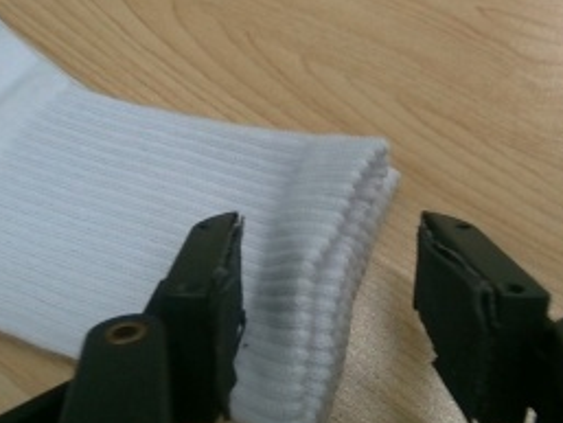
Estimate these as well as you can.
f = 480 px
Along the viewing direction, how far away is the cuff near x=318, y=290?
8.9 centimetres
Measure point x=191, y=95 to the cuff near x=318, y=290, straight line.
8.9 centimetres
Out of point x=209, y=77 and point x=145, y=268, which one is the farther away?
point x=209, y=77
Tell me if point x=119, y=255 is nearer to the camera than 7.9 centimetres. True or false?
false
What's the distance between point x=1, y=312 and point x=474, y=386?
9.1 centimetres
